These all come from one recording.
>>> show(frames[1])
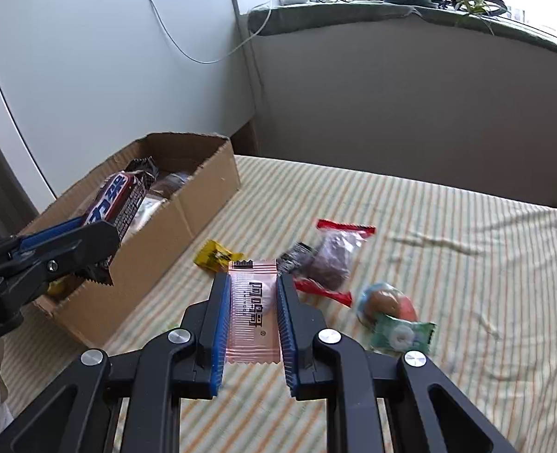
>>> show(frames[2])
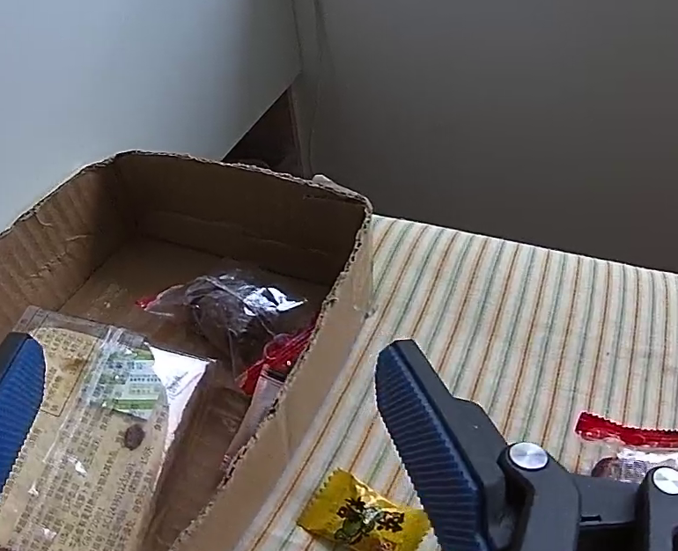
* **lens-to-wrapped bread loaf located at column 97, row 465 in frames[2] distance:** 171 millimetres
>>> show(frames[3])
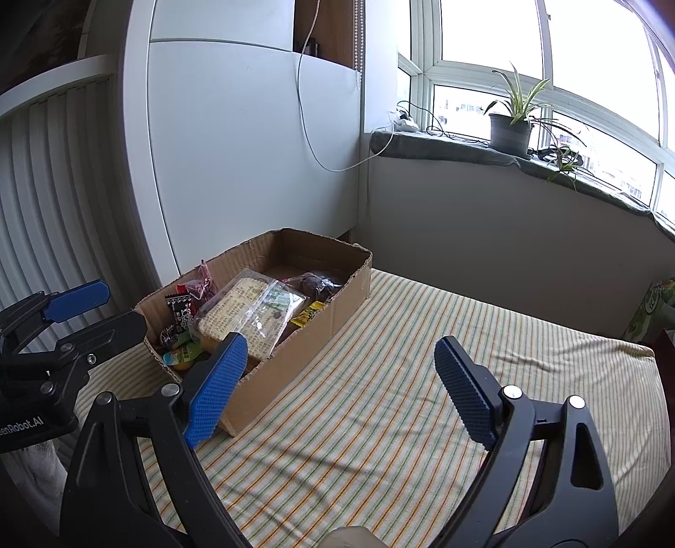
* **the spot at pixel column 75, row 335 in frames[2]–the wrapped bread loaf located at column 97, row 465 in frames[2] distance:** 57 millimetres
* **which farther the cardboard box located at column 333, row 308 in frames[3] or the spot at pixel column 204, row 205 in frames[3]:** the spot at pixel column 204, row 205 in frames[3]
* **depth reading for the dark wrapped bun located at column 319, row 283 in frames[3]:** 316 millimetres
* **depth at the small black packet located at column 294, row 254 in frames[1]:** 249 millimetres
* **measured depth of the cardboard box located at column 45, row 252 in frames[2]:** 264 millimetres
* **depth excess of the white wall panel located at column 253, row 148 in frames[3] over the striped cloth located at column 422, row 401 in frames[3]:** 215 millimetres
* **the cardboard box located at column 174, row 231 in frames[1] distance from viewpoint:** 249 millimetres
